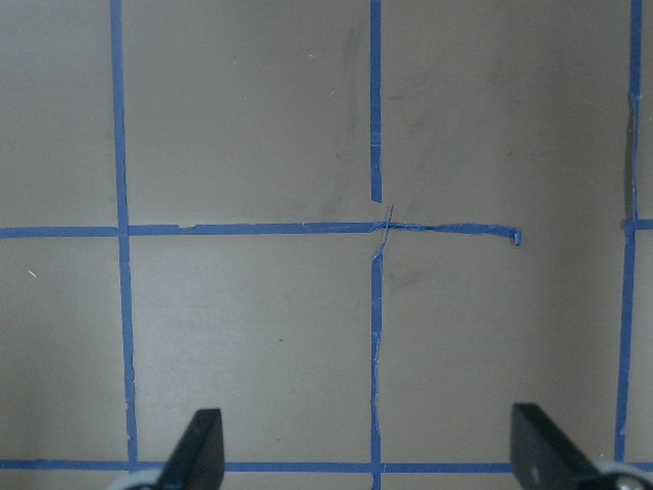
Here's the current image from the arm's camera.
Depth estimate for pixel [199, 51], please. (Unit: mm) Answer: 441 mm
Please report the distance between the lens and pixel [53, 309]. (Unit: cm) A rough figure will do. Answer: 47 cm
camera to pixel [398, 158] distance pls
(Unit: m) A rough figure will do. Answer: 0.44 m
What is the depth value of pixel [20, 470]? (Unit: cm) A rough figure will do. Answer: 48 cm
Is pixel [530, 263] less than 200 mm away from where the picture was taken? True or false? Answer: false
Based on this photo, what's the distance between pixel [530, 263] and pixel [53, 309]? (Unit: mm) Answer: 466 mm
